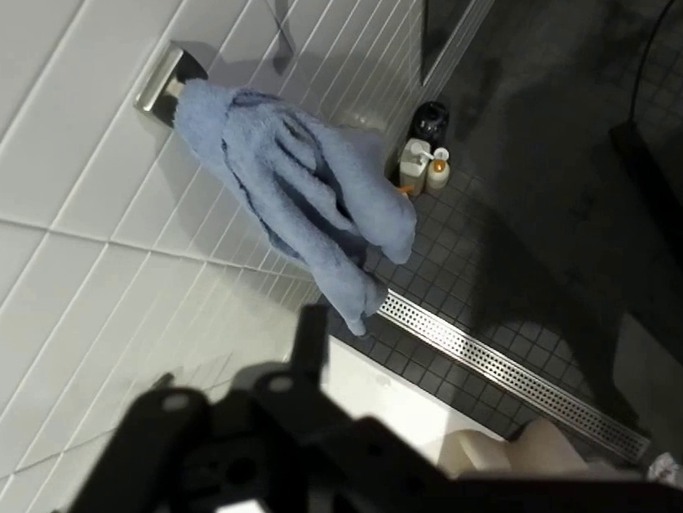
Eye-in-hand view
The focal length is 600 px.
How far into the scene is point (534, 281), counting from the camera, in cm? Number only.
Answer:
161.0
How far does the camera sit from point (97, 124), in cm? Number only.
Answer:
38.3
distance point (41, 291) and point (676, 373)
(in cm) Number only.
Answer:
41.3
